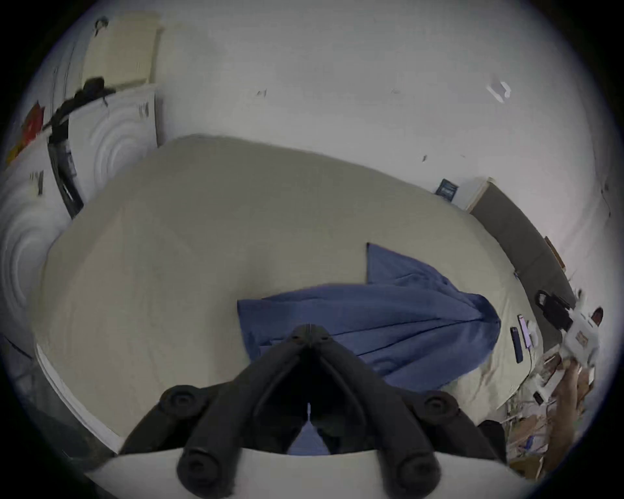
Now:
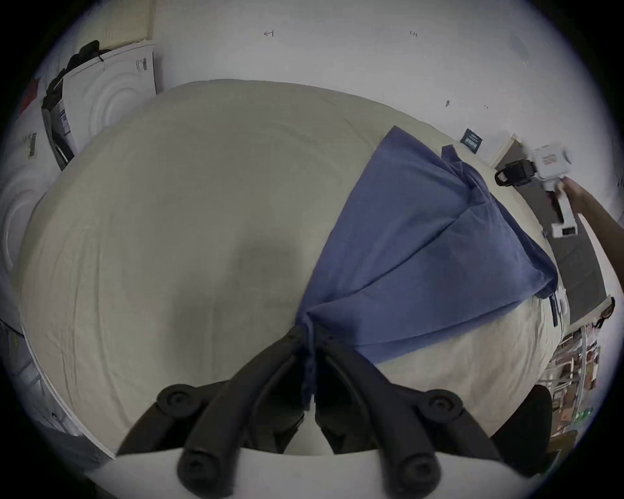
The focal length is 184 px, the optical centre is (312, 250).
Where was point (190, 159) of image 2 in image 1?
[204, 271]
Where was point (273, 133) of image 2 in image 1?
[265, 242]
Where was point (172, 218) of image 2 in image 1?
[205, 327]
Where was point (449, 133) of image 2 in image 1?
[426, 186]
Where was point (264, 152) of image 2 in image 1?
[259, 268]
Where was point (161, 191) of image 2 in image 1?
[189, 301]
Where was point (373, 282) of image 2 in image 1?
hidden
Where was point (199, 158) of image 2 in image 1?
[211, 270]
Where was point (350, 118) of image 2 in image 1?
[328, 206]
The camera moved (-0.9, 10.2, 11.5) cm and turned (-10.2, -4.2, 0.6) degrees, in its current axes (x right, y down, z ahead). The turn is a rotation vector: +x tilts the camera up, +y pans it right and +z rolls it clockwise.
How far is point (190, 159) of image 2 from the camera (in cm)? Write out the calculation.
Same point in image 1: (204, 271)
Lens distortion: too large to triangulate
Estimated depth ~ 18.5 cm
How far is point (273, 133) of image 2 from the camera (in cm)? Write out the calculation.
Same point in image 1: (265, 242)
Lens distortion: too large to triangulate
Estimated depth ~ 24.5 cm
